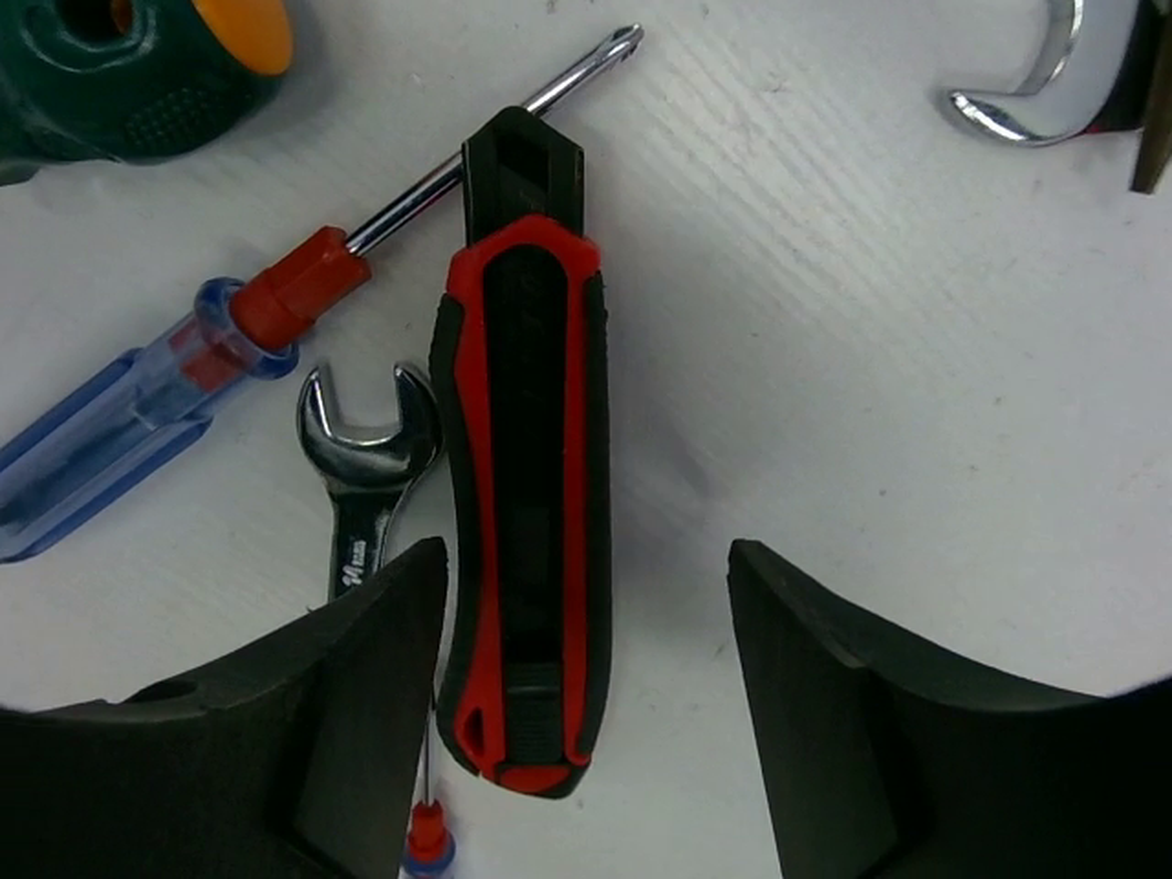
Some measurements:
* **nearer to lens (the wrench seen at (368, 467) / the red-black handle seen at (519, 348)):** the red-black handle
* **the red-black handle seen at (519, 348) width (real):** 3.0 cm
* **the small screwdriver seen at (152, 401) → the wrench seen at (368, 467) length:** 4.1 cm
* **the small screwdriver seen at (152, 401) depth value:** 13.0 cm
